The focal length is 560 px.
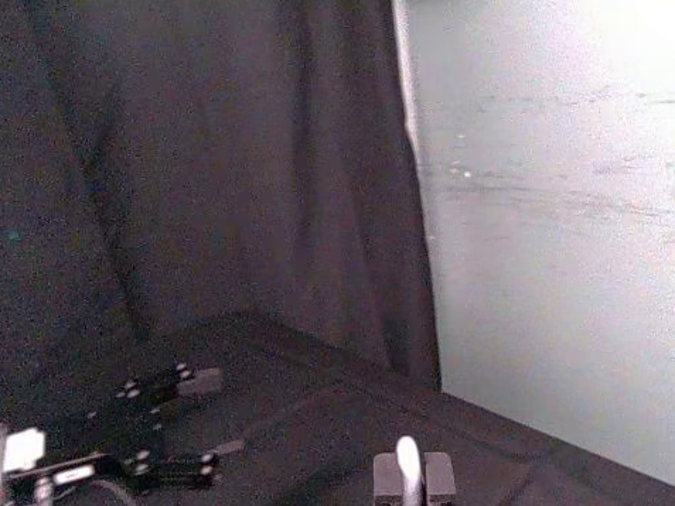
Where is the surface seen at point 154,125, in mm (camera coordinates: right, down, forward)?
(-258, -182, 810)

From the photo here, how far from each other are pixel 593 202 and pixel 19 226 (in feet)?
2.475

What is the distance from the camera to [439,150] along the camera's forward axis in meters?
0.898

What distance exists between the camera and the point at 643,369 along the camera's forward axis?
0.729 metres

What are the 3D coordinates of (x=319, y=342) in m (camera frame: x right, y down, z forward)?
(-0.024, 0.124, 0.773)

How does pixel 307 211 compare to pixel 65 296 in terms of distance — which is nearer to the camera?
pixel 65 296

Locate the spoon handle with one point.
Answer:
[406,461]

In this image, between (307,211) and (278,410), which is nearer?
(278,410)

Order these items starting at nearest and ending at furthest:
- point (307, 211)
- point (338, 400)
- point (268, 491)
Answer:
point (268, 491), point (338, 400), point (307, 211)

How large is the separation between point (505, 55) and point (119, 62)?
526 mm

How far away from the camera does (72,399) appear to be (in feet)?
2.416

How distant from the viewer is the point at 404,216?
0.925m

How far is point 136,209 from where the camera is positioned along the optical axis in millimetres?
827

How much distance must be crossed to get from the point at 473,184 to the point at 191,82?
1.463 feet

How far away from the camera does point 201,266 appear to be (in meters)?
0.894

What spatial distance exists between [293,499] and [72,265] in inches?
19.37

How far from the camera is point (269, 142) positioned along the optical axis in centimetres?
88.1

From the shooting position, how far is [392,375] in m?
0.656
